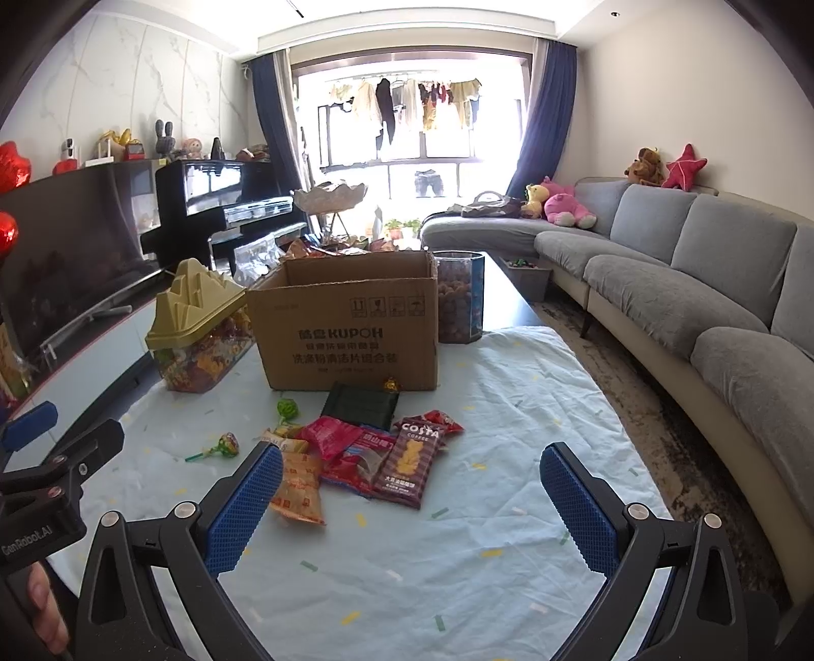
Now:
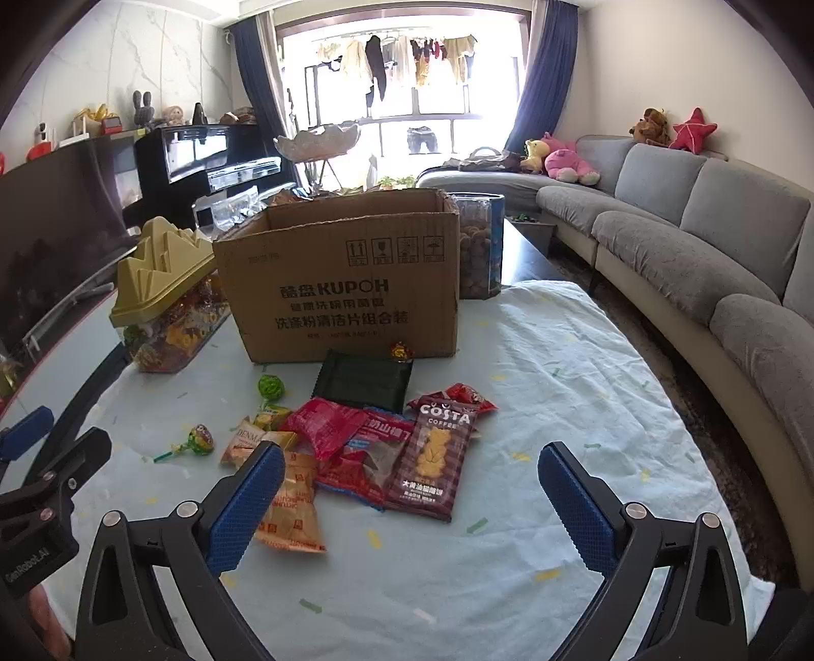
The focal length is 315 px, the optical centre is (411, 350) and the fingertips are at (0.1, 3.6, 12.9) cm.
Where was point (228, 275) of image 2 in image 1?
[256, 318]
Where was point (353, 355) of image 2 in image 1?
[353, 386]
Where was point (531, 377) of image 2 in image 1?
[496, 407]
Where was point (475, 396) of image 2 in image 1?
[447, 420]
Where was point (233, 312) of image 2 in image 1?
[256, 347]
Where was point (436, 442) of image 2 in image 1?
[412, 450]
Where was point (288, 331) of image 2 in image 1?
[303, 365]
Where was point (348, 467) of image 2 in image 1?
[346, 466]
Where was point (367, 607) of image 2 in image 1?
[351, 567]
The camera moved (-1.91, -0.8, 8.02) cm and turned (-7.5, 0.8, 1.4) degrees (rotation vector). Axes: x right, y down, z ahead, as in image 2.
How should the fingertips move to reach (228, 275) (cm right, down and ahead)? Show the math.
In image 1: (256, 318)
Lens distortion: too large to triangulate
Estimated depth ≈ 25.8 cm
Right of the camera ≈ -17.5 cm
Down from the camera ≈ -7.1 cm
Offset = (right, down, depth) − fingertips = (-17.5, -7.1, 25.8) − (0.1, 3.6, 12.9) = (-17.6, -10.7, 12.9) cm
Would the fingertips close on that exact spot? no
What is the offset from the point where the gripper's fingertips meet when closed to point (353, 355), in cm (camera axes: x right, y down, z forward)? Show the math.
In image 1: (353, 386)
Lens distortion: small
With the camera's turn undone = (353, 386) rotated by (7.5, -0.8, -1.4) degrees = (349, 346)
Shift in y = 346 − 355 = -9 px, too small to triangulate
Estimated depth ≈ 29.1 cm
Right of the camera = (x − centre x) × depth ÷ focal length = (353 − 411) × 29.1 ÷ 315 = -5.4 cm
Down from the camera = (y − centre y) × depth ÷ focal length = (355 − 350) × 29.1 ÷ 315 = 0.5 cm
Offset = (right, down, depth) − fingertips = (-5.4, 0.5, 29.1) − (0.1, 3.6, 12.9) = (-5.5, -3.1, 16.2) cm
Would the fingertips close on that exact spot? no
